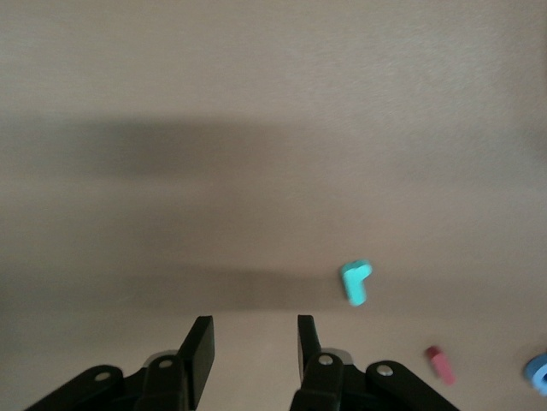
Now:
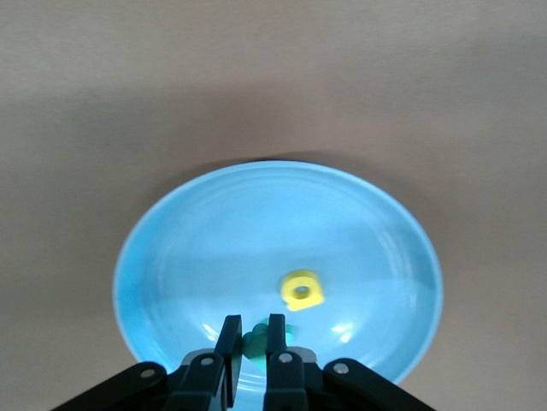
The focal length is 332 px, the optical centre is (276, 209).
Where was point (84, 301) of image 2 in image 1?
out of view
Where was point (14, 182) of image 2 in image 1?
out of view
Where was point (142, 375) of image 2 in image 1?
on the gripper
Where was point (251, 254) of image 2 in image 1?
out of view
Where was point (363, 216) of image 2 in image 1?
out of view
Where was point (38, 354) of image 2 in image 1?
out of view
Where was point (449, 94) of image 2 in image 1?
out of view
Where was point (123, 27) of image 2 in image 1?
out of view
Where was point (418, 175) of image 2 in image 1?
out of view
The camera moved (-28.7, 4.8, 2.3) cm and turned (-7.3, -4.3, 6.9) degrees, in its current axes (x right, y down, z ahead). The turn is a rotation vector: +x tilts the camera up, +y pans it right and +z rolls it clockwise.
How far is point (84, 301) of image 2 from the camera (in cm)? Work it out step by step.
Match in image 1: out of view, so can't triangulate
Depth ≈ 22.5 cm
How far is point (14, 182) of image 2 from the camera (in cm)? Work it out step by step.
Match in image 1: out of view, so can't triangulate
Depth ≈ 19.2 cm
